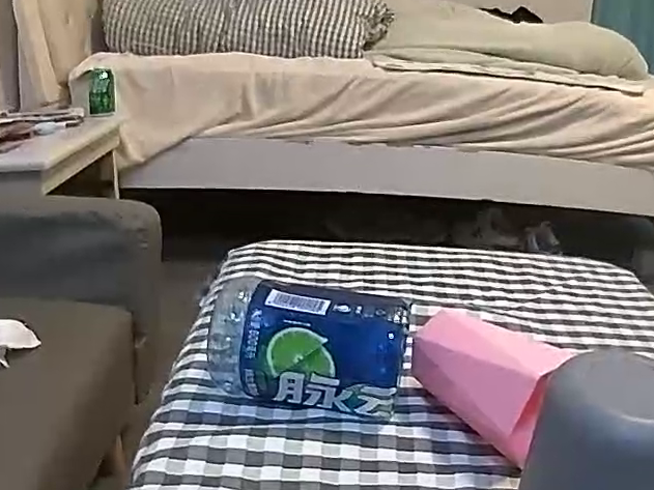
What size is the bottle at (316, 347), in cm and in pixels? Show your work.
Real size: about 11.0 cm
Endpoints: (209, 331), (402, 360)
Size in pixels = sqrt((402 - 209)^2 + (360 - 331)^2) = 195 px
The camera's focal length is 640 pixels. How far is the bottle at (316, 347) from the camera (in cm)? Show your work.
Distance from the camera = focal length * real size / size in pixels = 640 * 11.0 / 195 = 36.1 cm
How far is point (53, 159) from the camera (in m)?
1.089
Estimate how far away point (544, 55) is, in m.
1.983
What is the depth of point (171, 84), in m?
1.523
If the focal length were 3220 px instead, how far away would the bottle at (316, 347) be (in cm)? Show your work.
Distance from the camera = focal length * real size / size in pixels = 3220 * 11.0 / 195 = 181.6 cm
